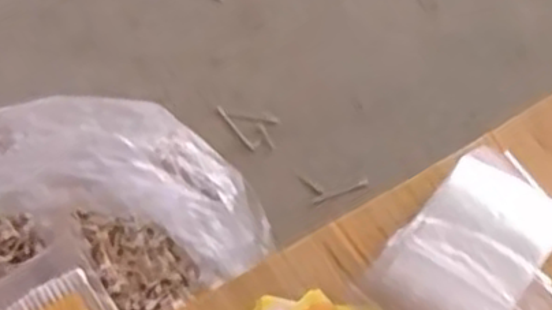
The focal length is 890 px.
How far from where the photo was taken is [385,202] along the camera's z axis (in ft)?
1.786

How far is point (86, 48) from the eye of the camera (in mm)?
1193

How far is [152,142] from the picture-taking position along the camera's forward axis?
942 millimetres

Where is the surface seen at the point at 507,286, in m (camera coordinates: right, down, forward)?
(0.123, 0.070, 0.487)

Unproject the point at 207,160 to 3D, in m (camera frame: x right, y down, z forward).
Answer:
(-0.075, 0.006, 0.955)

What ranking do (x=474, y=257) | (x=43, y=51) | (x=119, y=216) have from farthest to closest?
(x=43, y=51), (x=119, y=216), (x=474, y=257)

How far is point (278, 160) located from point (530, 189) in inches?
22.20

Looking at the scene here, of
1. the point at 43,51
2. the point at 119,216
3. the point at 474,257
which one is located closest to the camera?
the point at 474,257

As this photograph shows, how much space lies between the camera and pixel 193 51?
3.825 feet

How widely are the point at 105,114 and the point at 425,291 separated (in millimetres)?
582

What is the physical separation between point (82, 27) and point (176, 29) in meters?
0.134

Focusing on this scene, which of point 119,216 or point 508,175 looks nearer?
point 508,175

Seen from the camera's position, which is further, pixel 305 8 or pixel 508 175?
pixel 305 8

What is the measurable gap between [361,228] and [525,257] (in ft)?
0.299

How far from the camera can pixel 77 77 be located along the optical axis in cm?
117.9

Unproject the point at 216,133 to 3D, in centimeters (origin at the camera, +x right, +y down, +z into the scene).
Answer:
(-7.4, -2.7, 110.5)

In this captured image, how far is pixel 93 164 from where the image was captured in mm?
851

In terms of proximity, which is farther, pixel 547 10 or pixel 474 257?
pixel 547 10

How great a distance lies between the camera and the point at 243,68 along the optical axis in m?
1.147

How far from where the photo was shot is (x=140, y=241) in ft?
2.922

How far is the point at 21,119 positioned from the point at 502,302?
0.656 metres

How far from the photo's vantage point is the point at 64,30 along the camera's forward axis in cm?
120.9

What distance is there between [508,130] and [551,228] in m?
0.077
